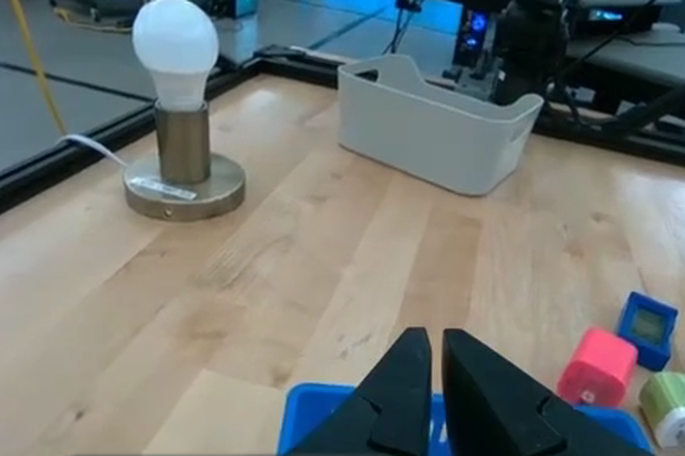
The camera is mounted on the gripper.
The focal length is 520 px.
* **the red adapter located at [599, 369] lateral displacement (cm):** 11.0 right
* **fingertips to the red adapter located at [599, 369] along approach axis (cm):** 15.6
